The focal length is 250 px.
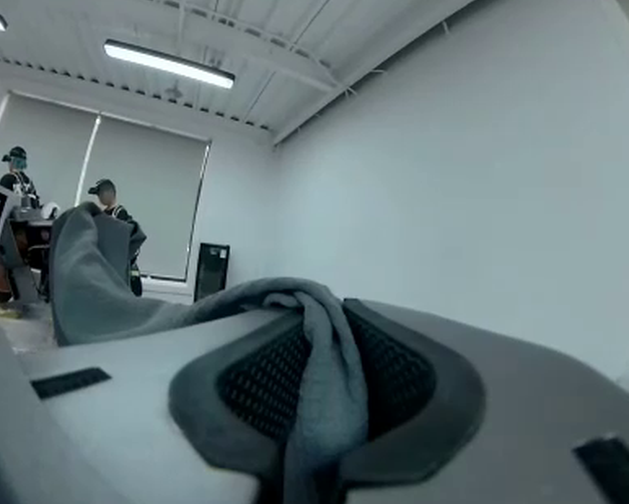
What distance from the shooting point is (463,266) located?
45.06 inches

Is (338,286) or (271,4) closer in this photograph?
(271,4)

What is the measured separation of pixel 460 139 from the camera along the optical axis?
1.098m

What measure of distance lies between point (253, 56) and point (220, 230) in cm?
242.2

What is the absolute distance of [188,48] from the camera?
169.3cm

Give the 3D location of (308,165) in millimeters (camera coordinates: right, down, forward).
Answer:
(-77, -984, 2702)

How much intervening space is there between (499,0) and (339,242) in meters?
2.098

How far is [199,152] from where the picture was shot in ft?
10.935

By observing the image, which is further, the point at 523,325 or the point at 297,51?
the point at 297,51

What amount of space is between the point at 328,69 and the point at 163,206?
9.547ft

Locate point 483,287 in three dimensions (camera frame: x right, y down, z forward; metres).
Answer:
(0.791, 0.211, 1.052)

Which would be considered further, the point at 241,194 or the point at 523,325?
the point at 241,194

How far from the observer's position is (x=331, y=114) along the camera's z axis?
230.5 centimetres

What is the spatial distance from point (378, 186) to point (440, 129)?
2.001ft

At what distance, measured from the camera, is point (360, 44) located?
1.508 meters

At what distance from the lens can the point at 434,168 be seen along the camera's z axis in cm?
127.1

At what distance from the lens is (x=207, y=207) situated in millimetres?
3374
